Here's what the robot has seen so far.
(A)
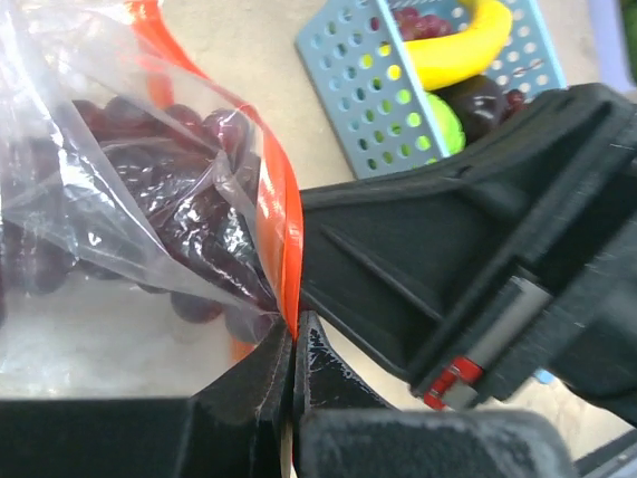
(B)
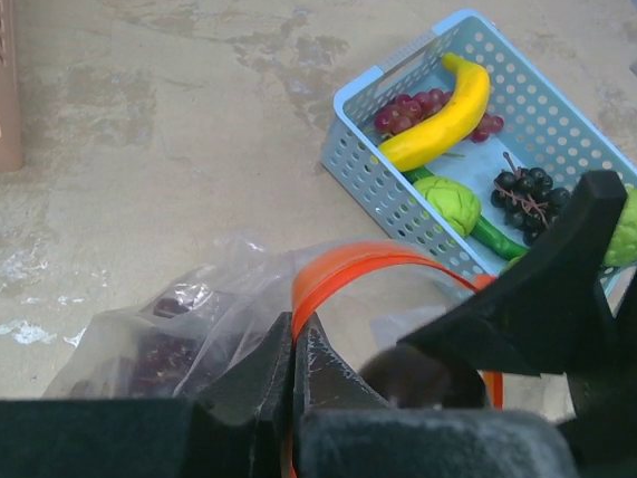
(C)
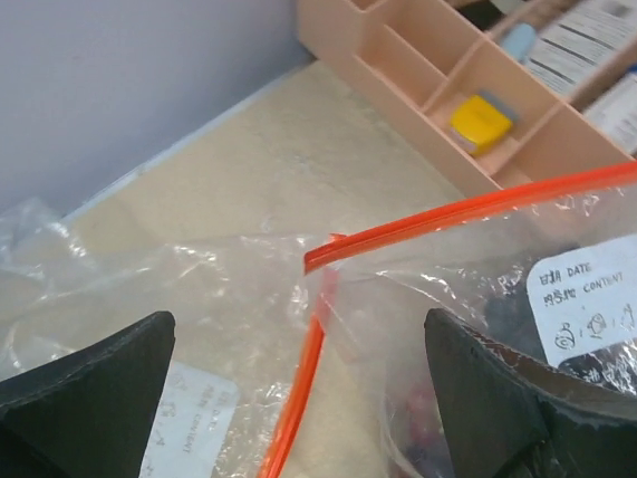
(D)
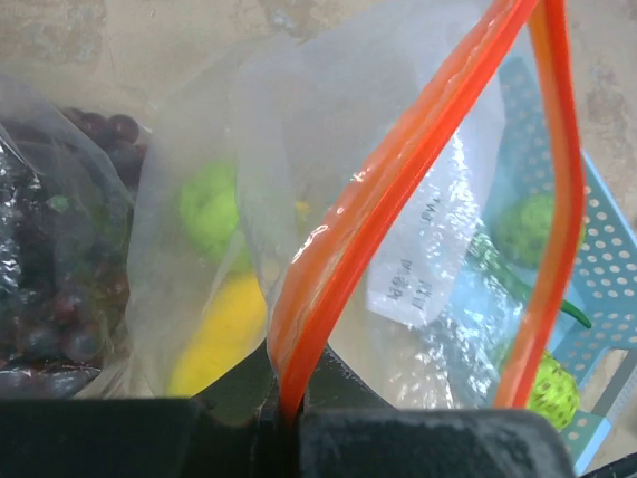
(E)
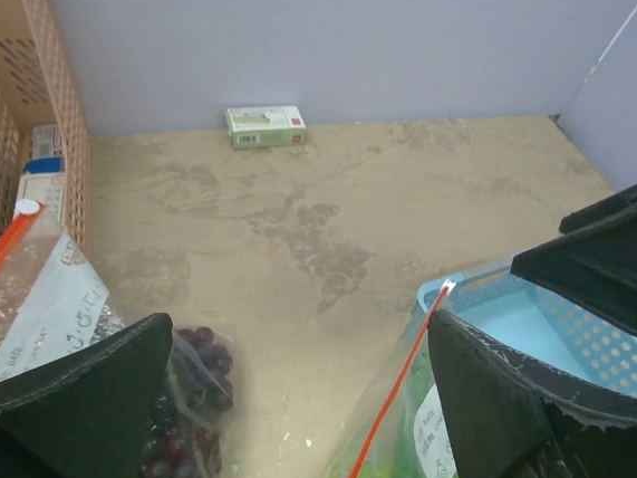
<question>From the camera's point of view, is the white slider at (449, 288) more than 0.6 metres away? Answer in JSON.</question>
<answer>{"answer": false}</answer>
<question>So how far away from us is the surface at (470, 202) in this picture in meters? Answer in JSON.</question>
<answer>{"answer_m": 0.659}</answer>
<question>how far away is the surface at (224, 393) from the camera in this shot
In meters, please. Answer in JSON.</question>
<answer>{"answer_m": 0.374}</answer>
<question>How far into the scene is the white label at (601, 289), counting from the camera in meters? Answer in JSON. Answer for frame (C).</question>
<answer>{"answer_m": 0.226}</answer>
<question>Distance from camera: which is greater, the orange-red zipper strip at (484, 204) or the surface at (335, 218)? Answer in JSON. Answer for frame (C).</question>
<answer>{"answer": "surface at (335, 218)"}</answer>
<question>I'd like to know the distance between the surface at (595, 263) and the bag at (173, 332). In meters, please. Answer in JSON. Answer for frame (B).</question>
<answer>{"answer_m": 0.280}</answer>
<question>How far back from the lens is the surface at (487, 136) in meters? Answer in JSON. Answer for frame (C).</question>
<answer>{"answer_m": 0.362}</answer>
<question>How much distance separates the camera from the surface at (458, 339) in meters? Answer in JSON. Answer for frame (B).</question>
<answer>{"answer_m": 0.184}</answer>
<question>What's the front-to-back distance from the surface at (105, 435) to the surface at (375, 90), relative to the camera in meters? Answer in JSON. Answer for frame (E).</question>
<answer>{"answer_m": 0.603}</answer>
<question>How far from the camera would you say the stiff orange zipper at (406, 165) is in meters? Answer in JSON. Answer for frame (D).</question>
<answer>{"answer_m": 0.084}</answer>
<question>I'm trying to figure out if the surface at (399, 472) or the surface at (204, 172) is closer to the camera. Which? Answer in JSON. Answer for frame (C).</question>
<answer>{"answer": "surface at (399, 472)"}</answer>
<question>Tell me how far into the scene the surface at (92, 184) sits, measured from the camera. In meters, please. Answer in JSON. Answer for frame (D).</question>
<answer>{"answer_m": 0.216}</answer>
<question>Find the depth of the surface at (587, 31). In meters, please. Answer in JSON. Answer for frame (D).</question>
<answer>{"answer_m": 0.548}</answer>
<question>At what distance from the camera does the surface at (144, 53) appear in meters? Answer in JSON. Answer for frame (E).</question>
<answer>{"answer_m": 0.561}</answer>
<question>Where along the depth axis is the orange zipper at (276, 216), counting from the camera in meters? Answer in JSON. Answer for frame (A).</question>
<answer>{"answer_m": 0.125}</answer>
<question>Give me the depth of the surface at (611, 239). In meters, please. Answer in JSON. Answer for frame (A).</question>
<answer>{"answer_m": 0.106}</answer>
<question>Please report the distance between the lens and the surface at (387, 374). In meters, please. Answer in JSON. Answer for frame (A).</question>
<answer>{"answer_m": 0.308}</answer>
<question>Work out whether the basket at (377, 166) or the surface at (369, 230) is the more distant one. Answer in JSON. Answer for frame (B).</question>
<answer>{"answer": "surface at (369, 230)"}</answer>
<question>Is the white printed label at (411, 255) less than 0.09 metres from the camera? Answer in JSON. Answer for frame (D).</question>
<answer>{"answer": false}</answer>
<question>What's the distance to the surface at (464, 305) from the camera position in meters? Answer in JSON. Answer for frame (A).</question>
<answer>{"answer_m": 0.129}</answer>
